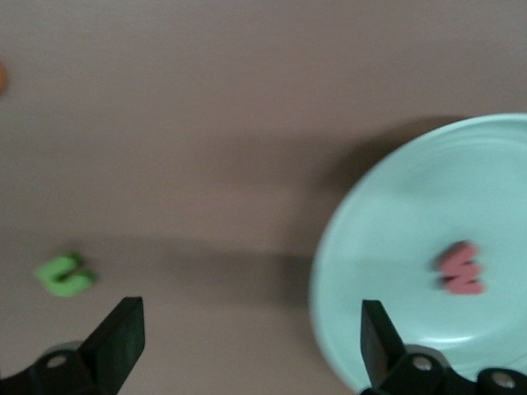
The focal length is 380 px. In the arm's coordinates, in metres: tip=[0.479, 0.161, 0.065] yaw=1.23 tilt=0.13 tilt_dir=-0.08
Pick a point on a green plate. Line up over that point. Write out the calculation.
Green plate: pixel (502, 183)
Where the gripper would land: (257, 240)
Error right in the picture ~ 0.145 m
Error up in the picture ~ 0.036 m
Picture right, in the arm's axes = (cos(yaw), sin(yaw)) = (cos(1.23), sin(1.23)) = (0.334, 0.942)
Picture up, in the arm's axes = (-sin(yaw), cos(yaw)) = (-0.942, 0.334)
Move = error right * picture right + error up * picture up = 0.145 * (0.334, 0.942) + 0.036 * (-0.942, 0.334) = (0.015, 0.149) m
New position = tip + move = (0.479, 0.161) + (0.015, 0.149) = (0.494, 0.310) m
Distance to move = sqrt(0.015**2 + 0.149**2) = 0.150 m
Lined up to begin with (within 0.02 m)? 0.150 >= 0.02, so no
